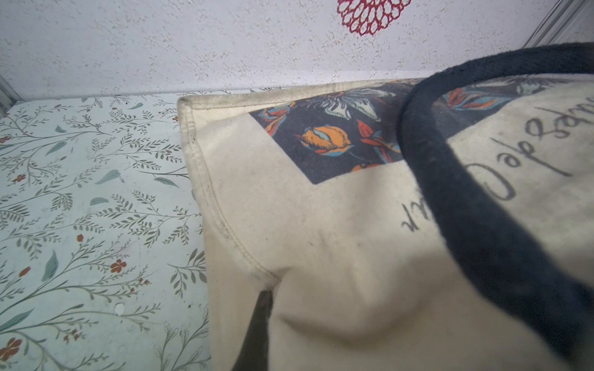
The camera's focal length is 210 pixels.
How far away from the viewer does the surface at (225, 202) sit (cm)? 10.1 cm.
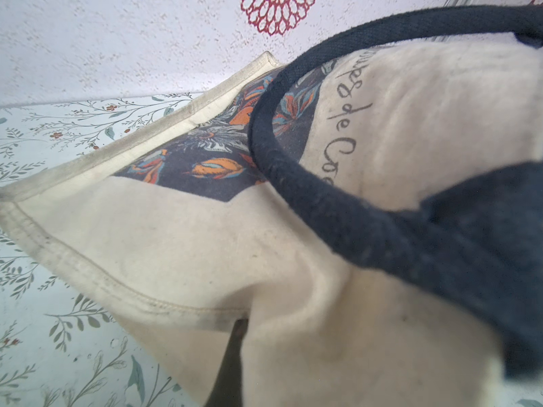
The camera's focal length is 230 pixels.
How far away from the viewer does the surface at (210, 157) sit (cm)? 11.5 cm.
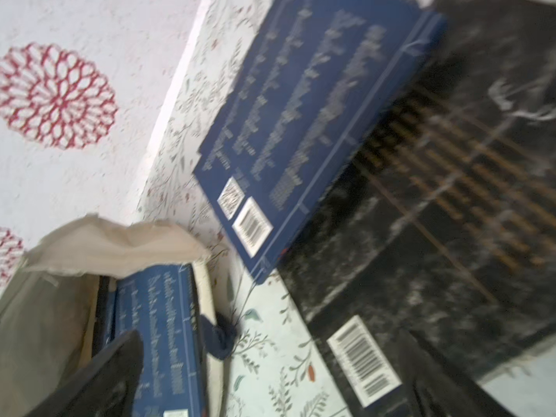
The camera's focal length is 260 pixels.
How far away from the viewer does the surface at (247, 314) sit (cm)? 27.1 cm.
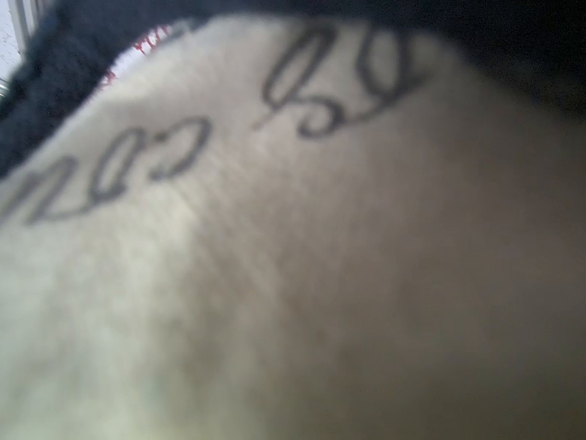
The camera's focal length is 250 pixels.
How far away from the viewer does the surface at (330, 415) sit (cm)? 4.4 cm.
